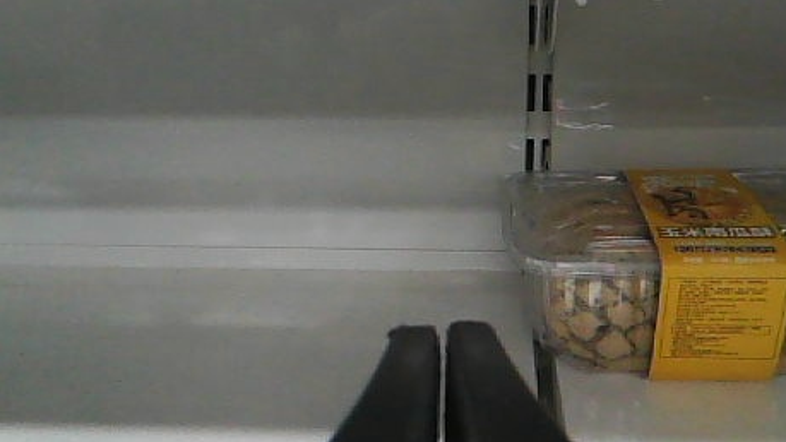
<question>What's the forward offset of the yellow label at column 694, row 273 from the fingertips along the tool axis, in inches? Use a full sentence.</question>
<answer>Depth-wise, along the approach, the yellow label at column 694, row 273 lies in front of the fingers by 12.5in.</answer>
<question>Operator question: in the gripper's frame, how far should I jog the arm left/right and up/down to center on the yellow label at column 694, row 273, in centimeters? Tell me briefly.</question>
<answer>Go 14.6cm to the right and 15.0cm down.</answer>
